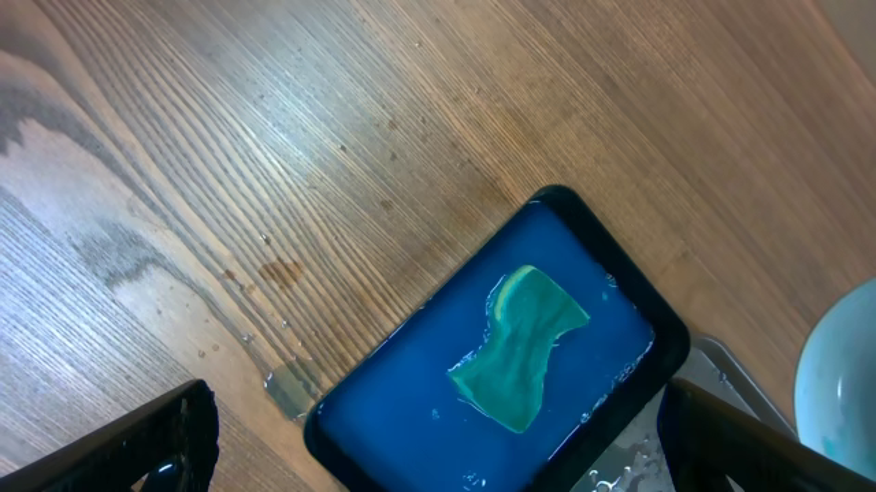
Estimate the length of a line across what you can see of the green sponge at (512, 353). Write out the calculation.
Actual size ~ 11.9 cm
Opposite edges: (481, 411), (553, 281)
Size in the image = sqrt((553 - 481)**2 + (411 - 281)**2) = 149 px
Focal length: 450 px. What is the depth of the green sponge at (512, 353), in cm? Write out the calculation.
Distance = focal length * actual size / size in the image = 450 * 11.9 / 149 = 35.9 cm
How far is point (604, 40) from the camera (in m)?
0.39
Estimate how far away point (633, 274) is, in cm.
35.8
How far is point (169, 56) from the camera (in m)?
0.33
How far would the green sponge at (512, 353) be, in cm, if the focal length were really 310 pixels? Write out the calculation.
Distance = focal length * actual size / size in the image = 310 * 11.9 / 149 = 24.8 cm
